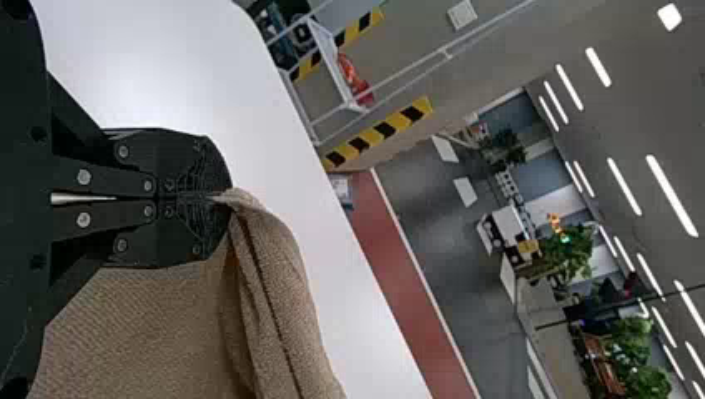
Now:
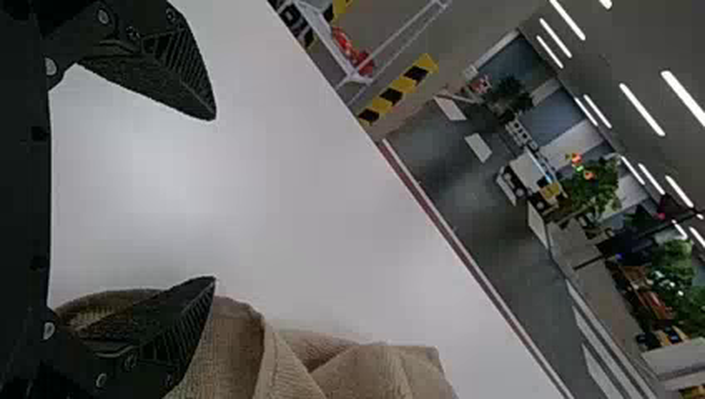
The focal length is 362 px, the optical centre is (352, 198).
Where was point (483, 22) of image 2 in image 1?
[484, 78]
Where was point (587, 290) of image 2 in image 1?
[545, 351]
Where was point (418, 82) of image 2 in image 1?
[412, 122]
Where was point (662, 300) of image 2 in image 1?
[616, 373]
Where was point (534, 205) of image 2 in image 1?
[509, 258]
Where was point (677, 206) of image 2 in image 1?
[642, 286]
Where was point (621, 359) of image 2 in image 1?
out of view
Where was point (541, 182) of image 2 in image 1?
[519, 236]
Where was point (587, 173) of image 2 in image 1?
[564, 237]
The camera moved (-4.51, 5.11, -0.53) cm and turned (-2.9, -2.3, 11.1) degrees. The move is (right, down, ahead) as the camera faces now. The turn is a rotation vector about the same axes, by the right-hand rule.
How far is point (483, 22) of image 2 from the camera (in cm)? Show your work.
Same point in image 1: (484, 78)
Lens distortion: small
Without the rotation = (484, 78) rotated by (2.9, 2.3, -11.1) degrees = (475, 30)
Disparity in x = 475 − 483 = -8 px, too small to triangulate
Estimated depth ≈ 191.6 cm
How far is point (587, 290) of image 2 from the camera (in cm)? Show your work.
Same point in image 1: (545, 351)
Lens distortion: small
Without the rotation = (545, 351) rotated by (2.9, 2.3, -11.1) degrees = (585, 292)
Disparity in x = 585 − 587 = -2 px, too small to triangulate
Estimated depth ≈ 631.7 cm
